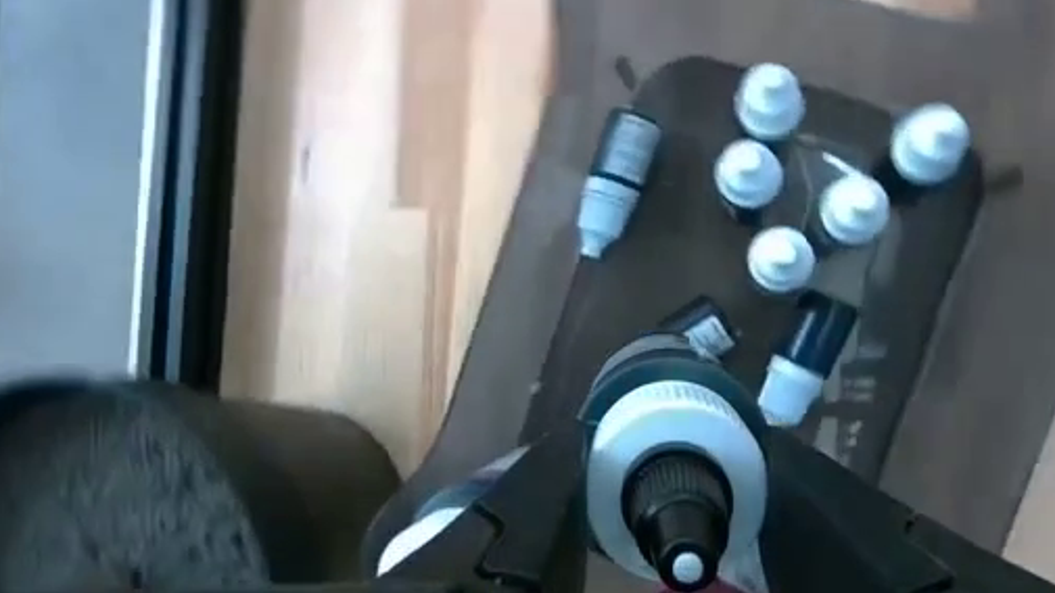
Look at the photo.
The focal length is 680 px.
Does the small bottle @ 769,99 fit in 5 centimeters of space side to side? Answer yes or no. Yes.
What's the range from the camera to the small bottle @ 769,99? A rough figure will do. 19 centimeters or so.
